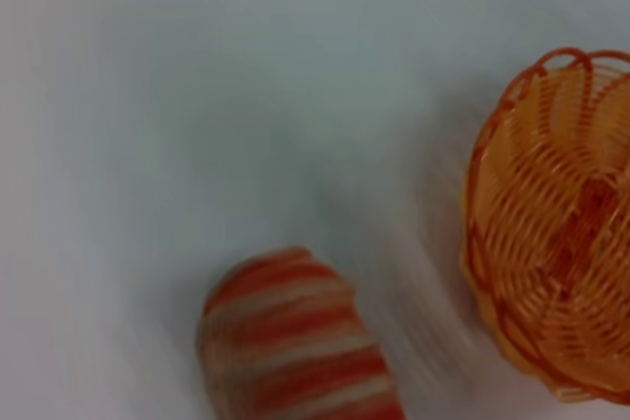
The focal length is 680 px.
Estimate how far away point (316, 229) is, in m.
0.285
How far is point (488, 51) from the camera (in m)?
0.373
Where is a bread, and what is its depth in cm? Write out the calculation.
Location: (298, 351)
Opposite edges: (205, 377), (368, 333)
Size in pixels = sqrt((368 - 205)^2 + (377 - 333)^2) = 169 px
True size: about 5.7 cm
Depth = focal length * true size / size in pixels = 680 * 5.7 / 169 = 22.9 cm
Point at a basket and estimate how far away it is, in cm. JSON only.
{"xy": [558, 250], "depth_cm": 29.7}
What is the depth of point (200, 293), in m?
0.255
